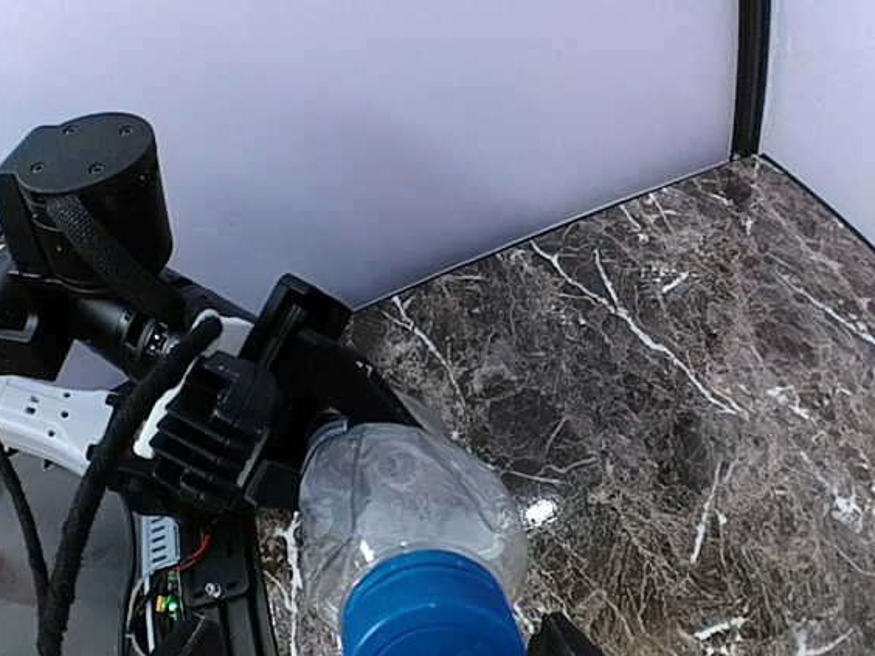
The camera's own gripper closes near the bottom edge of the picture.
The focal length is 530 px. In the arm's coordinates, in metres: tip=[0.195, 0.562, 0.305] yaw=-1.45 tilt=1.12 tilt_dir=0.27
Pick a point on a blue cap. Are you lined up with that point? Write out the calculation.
Blue cap: pixel (433, 650)
Going straight down, the gripper lands at: (378, 642)
Error right in the image ≈ 0.016 m
Error up in the image ≈ -0.005 m
Image right, in the arm's axes = (cos(yaw), sin(yaw)) = (cos(-1.45), sin(-1.45)) = (0.121, -0.993)
Image up, in the arm's axes = (-sin(yaw), cos(yaw)) = (0.993, 0.121)
Move = error right · image right + error up · image up = 0.016 · (0.121, -0.993) + (-0.005) · (0.993, 0.121) = (-0.003, -0.016) m
New position = tip + move = (0.195, 0.562) + (-0.003, -0.016) = (0.192, 0.546) m
Distance to move = √((-0.003)² + (-0.016)²) = 0.016 m
Lined up (within 0.02 m)? 0.016 < 0.02, so yes
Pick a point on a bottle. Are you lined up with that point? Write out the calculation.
Bottle: pixel (416, 549)
Going straight down, the gripper lands at: (378, 642)
Error right in the image ≈ 0.010 m
Error up in the image ≈ 0.016 m
Image right, in the arm's axes = (cos(yaw), sin(yaw)) = (cos(-1.45), sin(-1.45)) = (0.121, -0.993)
Image up, in the arm's axes = (-sin(yaw), cos(yaw)) = (0.993, 0.121)
Move = error right · image right + error up · image up = 0.010 · (0.121, -0.993) + 0.016 · (0.993, 0.121) = (0.017, -0.008) m
New position = tip + move = (0.195, 0.562) + (0.017, -0.008) = (0.212, 0.554) m
Distance to move = √(0.017² + (-0.008)²) = 0.019 m
Lined up (within 0.02 m)? 0.019 < 0.02, so yes
